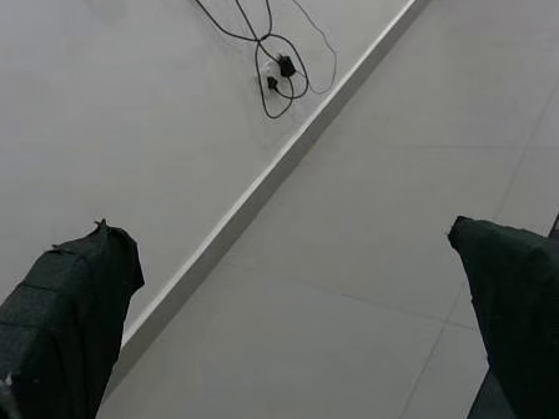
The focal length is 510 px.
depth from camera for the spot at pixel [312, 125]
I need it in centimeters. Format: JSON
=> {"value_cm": 161.6}
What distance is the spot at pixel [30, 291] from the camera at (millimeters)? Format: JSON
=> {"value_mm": 75}
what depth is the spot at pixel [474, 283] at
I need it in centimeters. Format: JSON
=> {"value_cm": 10.1}
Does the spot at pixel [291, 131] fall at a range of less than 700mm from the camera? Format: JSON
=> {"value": false}
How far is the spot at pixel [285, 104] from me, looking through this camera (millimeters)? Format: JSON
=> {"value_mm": 1543}
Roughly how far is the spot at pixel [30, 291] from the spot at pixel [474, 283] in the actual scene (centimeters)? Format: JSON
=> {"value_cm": 7.9}
